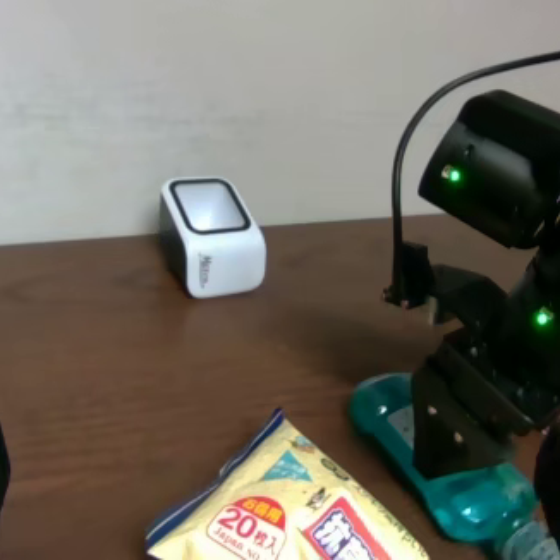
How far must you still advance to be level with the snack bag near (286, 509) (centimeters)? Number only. 13.3
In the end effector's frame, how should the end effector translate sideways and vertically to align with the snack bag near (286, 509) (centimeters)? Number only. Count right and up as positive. 1.0, -17.9
